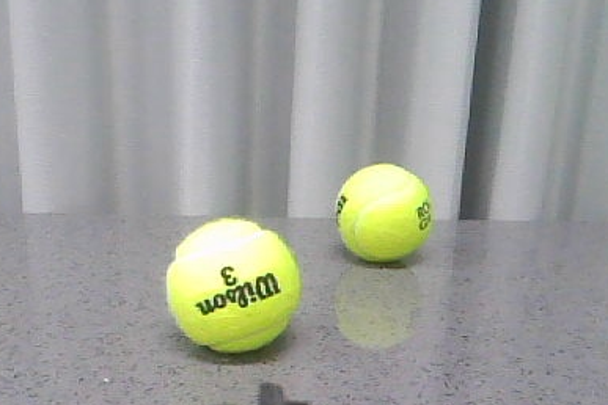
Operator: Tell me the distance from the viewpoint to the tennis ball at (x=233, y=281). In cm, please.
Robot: 36.5
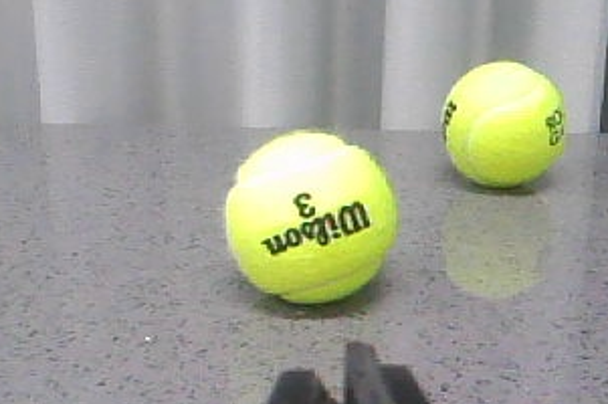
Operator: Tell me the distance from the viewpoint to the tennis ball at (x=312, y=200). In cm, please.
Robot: 36.7
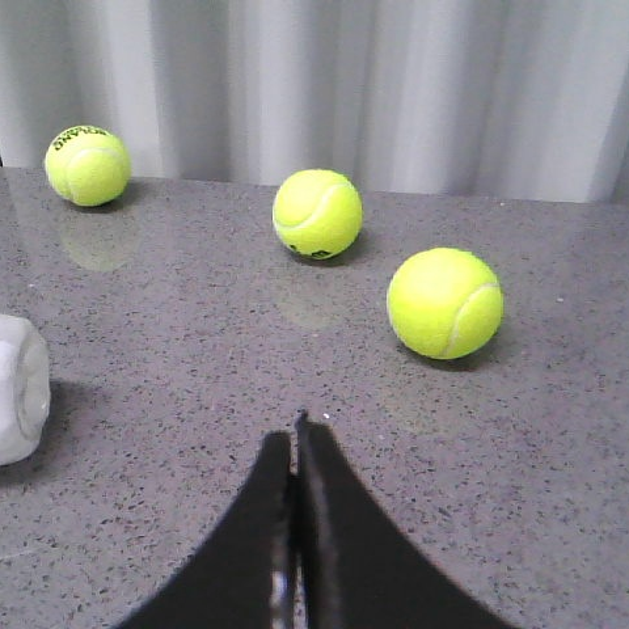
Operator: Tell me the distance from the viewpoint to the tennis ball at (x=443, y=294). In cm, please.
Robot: 36.0
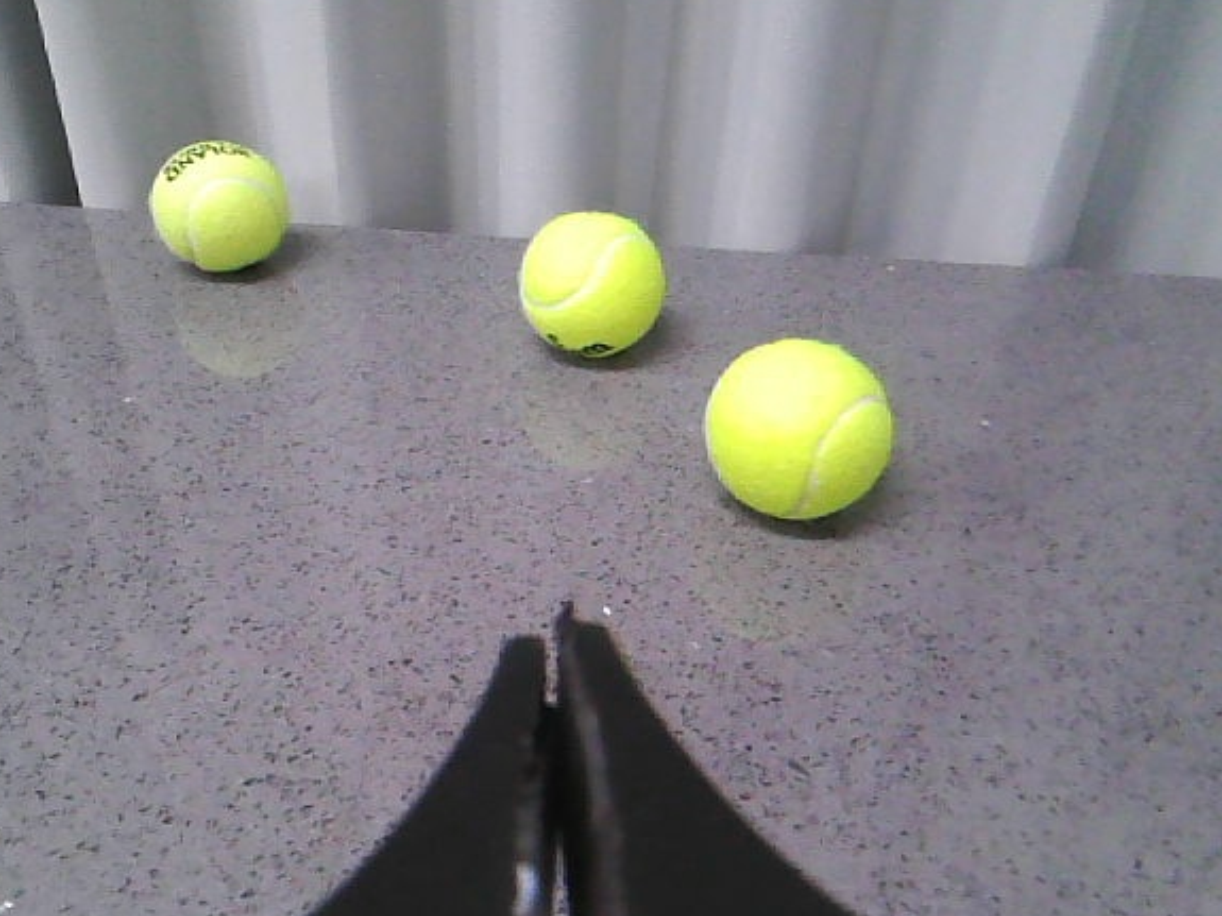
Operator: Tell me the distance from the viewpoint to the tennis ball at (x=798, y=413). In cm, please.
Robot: 36.1
